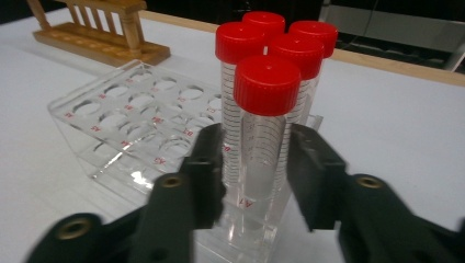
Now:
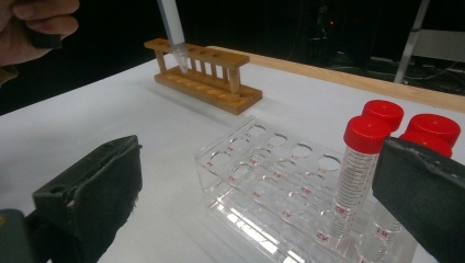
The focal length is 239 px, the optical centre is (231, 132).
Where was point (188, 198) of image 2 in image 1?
[65, 171]
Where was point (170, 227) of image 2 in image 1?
[36, 208]
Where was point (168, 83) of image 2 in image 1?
[53, 42]
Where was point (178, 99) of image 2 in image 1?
[66, 59]
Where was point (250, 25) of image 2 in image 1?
out of view
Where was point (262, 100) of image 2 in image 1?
[171, 58]
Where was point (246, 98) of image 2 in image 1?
[149, 54]
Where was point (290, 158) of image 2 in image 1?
[176, 101]
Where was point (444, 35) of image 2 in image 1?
[347, 11]
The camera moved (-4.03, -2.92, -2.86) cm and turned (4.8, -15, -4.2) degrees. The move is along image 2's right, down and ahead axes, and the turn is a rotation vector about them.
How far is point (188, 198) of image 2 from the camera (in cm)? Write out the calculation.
Match in image 1: (65, 171)
Lens distortion: small
Corrected for the turn = (65, 171) rotated by (-4.8, 15, 4.2) degrees = (141, 177)
Disparity in x = 141 - 188 = -47 px
Pixels from centre = 141 - 231 = -90 px
Depth = (focal length * move right - pixels from centre * move ahead) / disparity = (239 * (-4.03) - (-90) * (-2.86)) / (-47) = (-963.17 - 257.4) / (-47) = -1220.57 / (-47) = 26.0 cm
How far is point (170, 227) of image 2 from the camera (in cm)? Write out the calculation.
Match in image 1: (36, 208)
Lens distortion: small
Corrected for the turn = (36, 208) rotated by (-4.8, 15, 4.2) degrees = (115, 206)
Disparity in x = 115 - 170 = -55 px
Pixels from centre = 115 - 231 = -116 px
Depth = (focal length * move right - pixels from centre * move ahead) / disparity = (239 * (-4.03) - (-116) * (-2.86)) / (-55) = (-963.17 - 331.76) / (-55) = -1294.93 / (-55) = 23.5 cm
